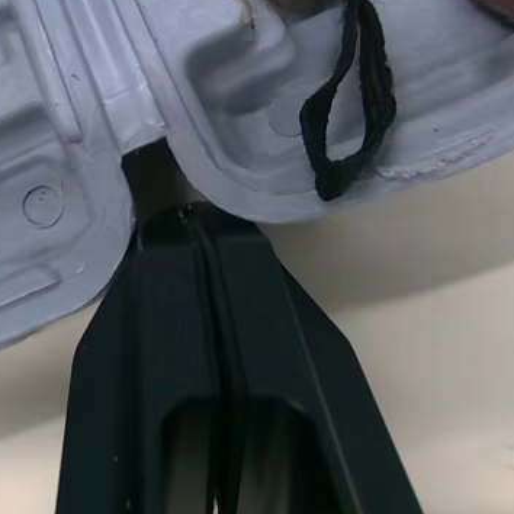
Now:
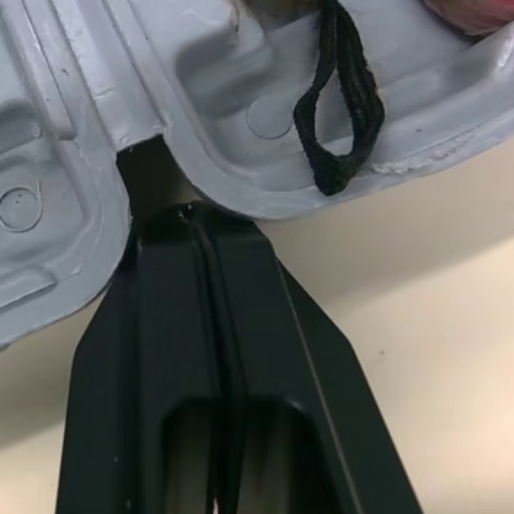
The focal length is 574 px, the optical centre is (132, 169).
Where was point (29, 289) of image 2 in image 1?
moved
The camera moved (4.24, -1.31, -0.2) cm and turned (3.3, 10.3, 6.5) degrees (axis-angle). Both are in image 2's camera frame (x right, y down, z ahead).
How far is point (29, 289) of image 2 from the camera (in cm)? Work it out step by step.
In image 1: it moved, so can't triangulate
Depth: about 8.0 cm
